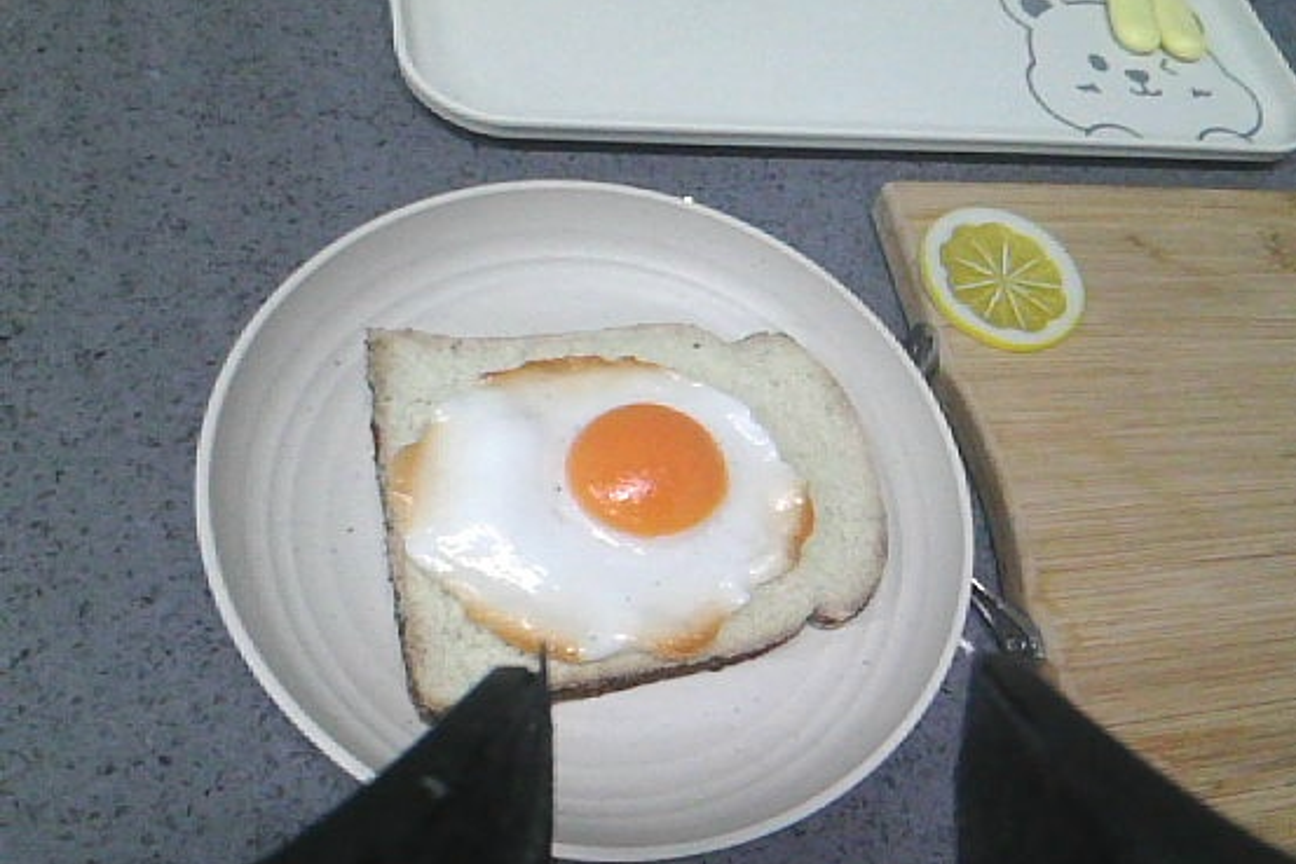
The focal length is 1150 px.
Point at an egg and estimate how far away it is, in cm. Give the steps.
Location: (601, 504)
Opposite edges: (481, 384), (721, 624)
Size in the image = √((721 − 481)² + (624 − 384)²) = 339 px
True size ≈ 8.8 cm
Distance from the camera = focal length × true size / size in the image = 1150 × 8.8 / 339 = 29.9 cm
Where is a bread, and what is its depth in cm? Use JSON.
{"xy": [413, 371], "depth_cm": 30.2}
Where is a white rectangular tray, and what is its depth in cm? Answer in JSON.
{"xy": [746, 50], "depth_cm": 43.4}
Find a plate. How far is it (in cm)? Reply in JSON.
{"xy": [706, 762], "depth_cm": 28.6}
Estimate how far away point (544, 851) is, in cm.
11.2
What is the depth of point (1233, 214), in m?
0.44
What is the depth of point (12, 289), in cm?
30.7
